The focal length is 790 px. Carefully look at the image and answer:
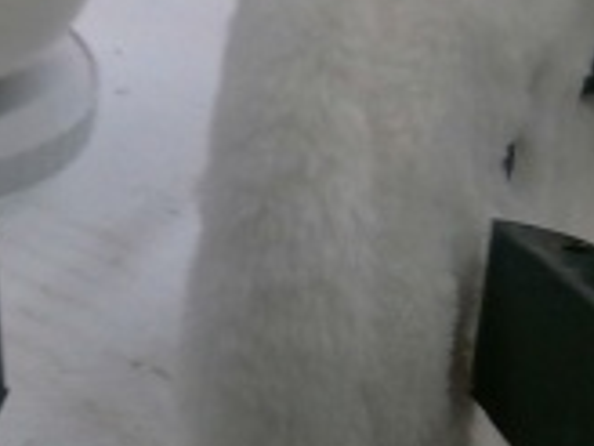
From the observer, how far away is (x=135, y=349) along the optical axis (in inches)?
8.31

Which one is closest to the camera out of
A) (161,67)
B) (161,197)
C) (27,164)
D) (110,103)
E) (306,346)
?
(306,346)

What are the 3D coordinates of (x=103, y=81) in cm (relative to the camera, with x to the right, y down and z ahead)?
(-8.2, -6.0, 32.7)

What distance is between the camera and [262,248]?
0.358 ft

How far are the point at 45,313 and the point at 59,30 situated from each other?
97 millimetres

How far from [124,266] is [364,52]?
0.465ft

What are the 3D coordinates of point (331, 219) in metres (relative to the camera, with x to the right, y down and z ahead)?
(0.004, 0.000, 0.110)

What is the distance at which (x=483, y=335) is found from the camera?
106 millimetres

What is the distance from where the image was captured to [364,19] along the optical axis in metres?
0.116

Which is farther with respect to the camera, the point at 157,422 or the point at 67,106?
the point at 67,106

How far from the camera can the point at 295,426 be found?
0.109 m

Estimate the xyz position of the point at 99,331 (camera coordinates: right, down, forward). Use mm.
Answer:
(-55, 30, 212)

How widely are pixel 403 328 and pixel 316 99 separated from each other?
0.035 meters

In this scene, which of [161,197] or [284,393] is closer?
[284,393]

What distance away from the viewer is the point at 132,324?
0.218 m

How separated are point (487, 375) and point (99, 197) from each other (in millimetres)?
185

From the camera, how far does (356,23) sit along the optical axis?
115 millimetres

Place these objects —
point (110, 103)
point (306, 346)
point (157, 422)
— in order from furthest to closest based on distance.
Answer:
point (110, 103) > point (157, 422) > point (306, 346)

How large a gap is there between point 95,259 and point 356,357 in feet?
0.470

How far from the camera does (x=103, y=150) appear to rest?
0.936ft

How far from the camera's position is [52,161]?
262 millimetres
